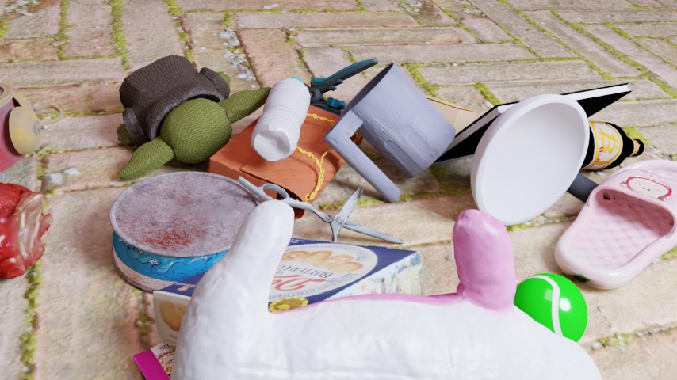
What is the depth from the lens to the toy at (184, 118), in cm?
80.4
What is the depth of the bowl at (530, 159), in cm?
75.5
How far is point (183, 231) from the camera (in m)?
0.628
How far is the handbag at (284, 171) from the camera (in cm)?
78.9
